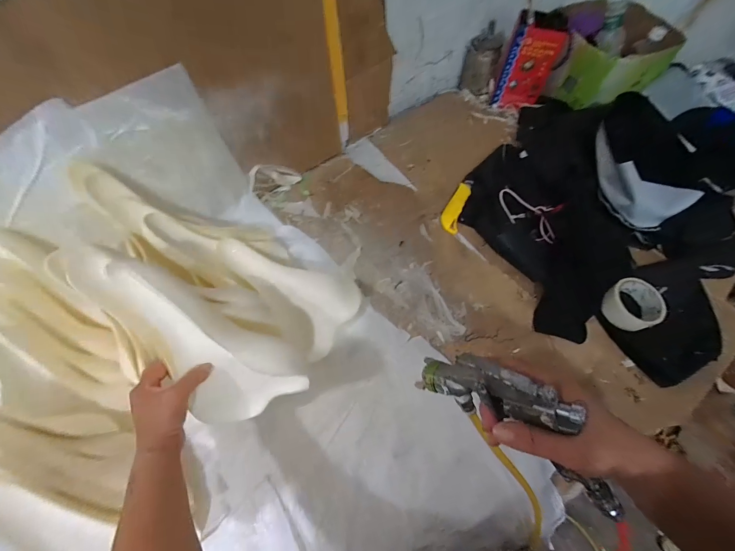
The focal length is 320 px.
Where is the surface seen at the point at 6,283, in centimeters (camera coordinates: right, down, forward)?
(-51.6, 1.1, 45.8)

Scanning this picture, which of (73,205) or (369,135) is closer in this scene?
(73,205)

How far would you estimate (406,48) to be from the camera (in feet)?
2.505

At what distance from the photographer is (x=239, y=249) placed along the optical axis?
1.895ft

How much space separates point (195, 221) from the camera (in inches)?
24.88

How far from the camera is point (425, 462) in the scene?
51.5cm

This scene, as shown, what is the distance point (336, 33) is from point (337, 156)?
0.251 m

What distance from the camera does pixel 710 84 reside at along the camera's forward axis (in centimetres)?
72.0

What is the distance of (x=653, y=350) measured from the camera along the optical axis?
1.879 ft

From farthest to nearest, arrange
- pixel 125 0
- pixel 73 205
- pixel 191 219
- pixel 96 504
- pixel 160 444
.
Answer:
pixel 191 219 → pixel 73 205 → pixel 125 0 → pixel 96 504 → pixel 160 444

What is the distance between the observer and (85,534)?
14.82 inches

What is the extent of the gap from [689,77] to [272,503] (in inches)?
49.20

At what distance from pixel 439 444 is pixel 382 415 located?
0.103 m

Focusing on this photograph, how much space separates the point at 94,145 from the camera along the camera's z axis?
0.484 m

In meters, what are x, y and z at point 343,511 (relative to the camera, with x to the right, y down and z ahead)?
(-0.037, 0.364, 0.493)

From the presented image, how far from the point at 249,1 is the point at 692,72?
3.171 feet

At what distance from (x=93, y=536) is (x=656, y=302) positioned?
0.912 m

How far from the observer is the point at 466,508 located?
48.6cm

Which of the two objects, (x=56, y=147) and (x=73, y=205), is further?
(x=73, y=205)

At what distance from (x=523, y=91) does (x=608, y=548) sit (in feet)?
4.645

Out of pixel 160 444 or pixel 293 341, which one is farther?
pixel 293 341

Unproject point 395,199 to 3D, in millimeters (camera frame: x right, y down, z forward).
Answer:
(65, -179, 751)

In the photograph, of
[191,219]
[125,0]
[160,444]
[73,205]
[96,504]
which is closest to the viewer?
[160,444]
